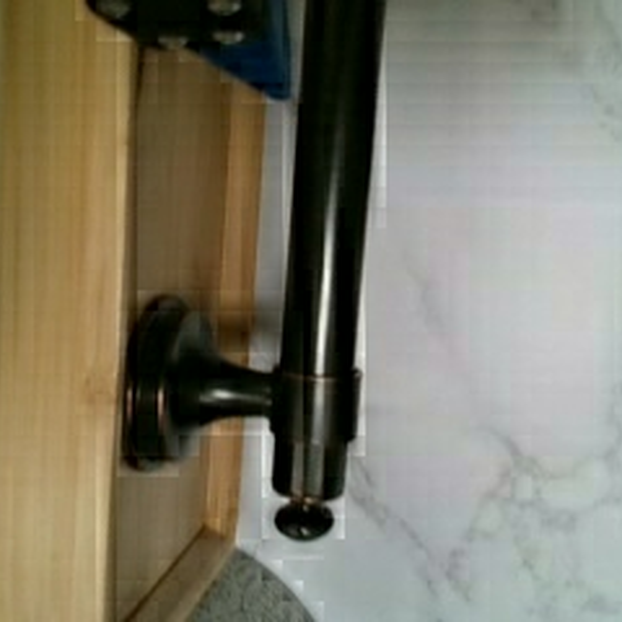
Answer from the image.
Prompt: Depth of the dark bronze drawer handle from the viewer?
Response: 219 mm

